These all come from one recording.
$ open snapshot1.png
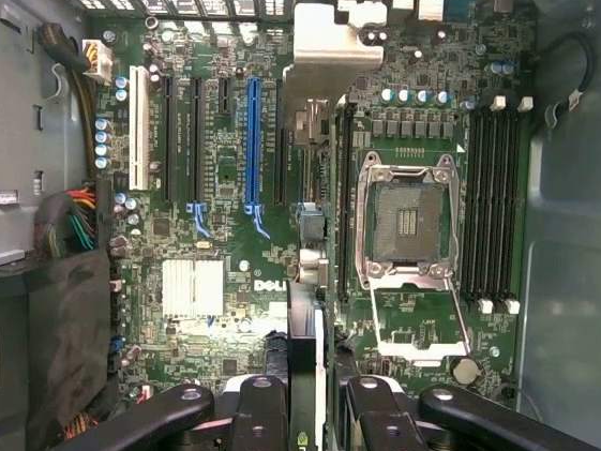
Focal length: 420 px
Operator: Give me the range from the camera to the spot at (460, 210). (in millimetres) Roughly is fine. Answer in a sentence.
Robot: Along the camera's viewing axis, the spot at (460, 210) is 320 mm out.
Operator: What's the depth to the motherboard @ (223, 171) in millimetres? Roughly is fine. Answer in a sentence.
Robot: Looking through the camera, the motherboard @ (223, 171) is about 307 mm away.
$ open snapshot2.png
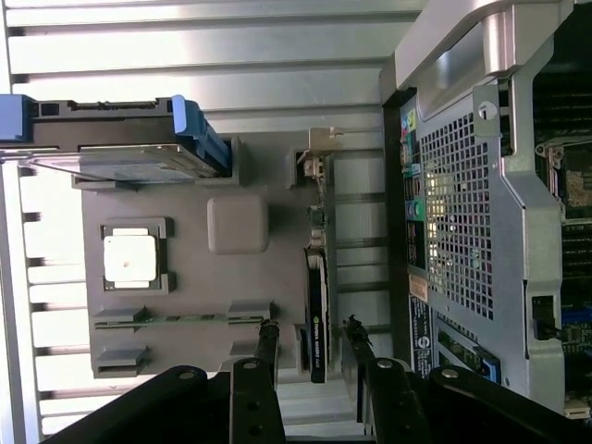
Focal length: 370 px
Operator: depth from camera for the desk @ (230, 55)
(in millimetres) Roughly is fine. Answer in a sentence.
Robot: The camera sees the desk @ (230, 55) at a depth of 317 mm.
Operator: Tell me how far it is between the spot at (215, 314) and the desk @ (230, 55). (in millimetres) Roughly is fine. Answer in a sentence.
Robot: The desk @ (230, 55) lies at a distance from the spot at (215, 314) of about 226 mm.
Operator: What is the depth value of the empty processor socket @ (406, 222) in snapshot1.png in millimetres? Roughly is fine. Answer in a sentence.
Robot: The distance between the lens and the empty processor socket @ (406, 222) in snapshot1.png is 317 mm.
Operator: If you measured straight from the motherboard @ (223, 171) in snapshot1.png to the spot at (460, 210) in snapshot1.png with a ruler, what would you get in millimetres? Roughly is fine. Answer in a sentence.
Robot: The estimated distance from the spot at (460, 210) in snapshot1.png to the motherboard @ (223, 171) in snapshot1.png is 179 mm.
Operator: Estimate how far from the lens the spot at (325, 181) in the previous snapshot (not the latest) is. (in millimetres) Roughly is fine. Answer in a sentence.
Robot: Along the camera's viewing axis, the spot at (325, 181) in the previous snapshot (not the latest) is 309 mm out.
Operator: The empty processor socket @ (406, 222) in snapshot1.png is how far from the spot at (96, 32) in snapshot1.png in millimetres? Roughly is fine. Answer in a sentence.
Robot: The empty processor socket @ (406, 222) in snapshot1.png lies at a distance from the spot at (96, 32) in snapshot1.png of about 263 mm.
